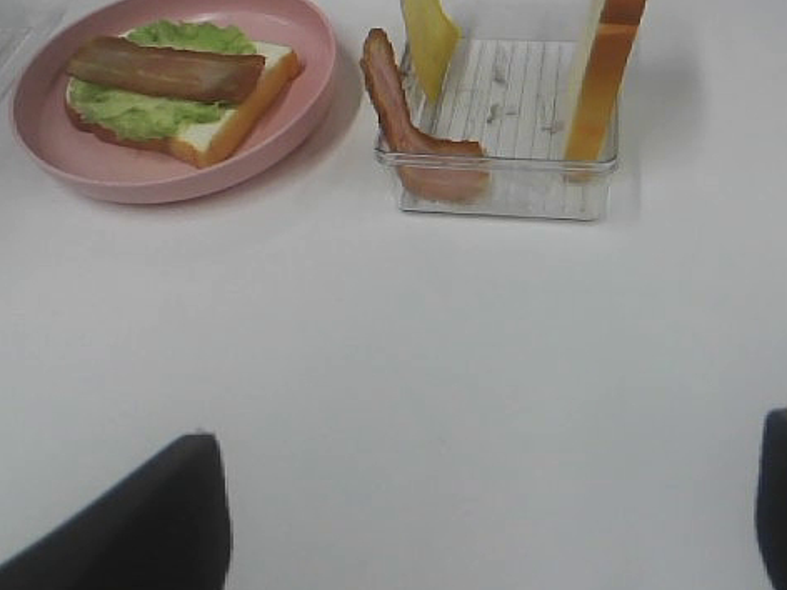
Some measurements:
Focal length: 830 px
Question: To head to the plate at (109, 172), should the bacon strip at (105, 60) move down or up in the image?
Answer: down

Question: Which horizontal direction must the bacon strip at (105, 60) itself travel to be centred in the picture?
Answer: right

